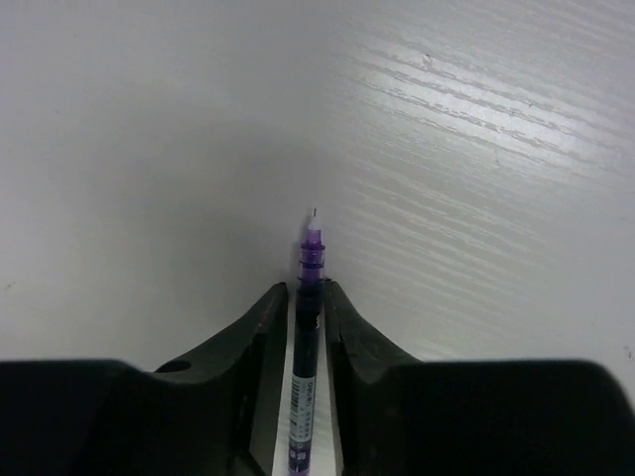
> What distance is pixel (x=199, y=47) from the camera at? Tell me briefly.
About 13.1 centimeters.
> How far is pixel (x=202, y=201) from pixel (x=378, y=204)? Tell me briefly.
Somewhere around 6.4 centimeters.
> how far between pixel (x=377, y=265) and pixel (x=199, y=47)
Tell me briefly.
They're about 9.8 centimeters apart.
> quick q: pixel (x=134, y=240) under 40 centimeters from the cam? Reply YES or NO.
YES
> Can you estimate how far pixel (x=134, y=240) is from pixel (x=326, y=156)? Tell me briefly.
Somewhere around 7.9 centimeters.
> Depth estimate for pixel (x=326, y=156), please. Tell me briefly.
Looks like 13.8 centimeters.
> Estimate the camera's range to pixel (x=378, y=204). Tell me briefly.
Roughly 14.2 centimeters.
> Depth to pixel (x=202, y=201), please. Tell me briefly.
14.4 centimeters, roughly.
